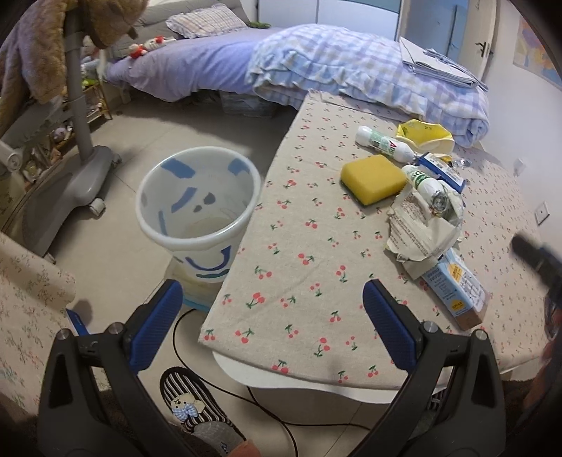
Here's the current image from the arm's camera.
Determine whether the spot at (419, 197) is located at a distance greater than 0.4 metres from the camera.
No.
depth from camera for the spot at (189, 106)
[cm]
About 108.6 centimetres.
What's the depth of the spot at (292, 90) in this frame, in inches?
About 21.9 inches.
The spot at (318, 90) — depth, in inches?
About 19.0 inches.
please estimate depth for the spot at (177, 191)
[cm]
About 36.7 centimetres.
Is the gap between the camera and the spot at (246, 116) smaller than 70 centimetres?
No.
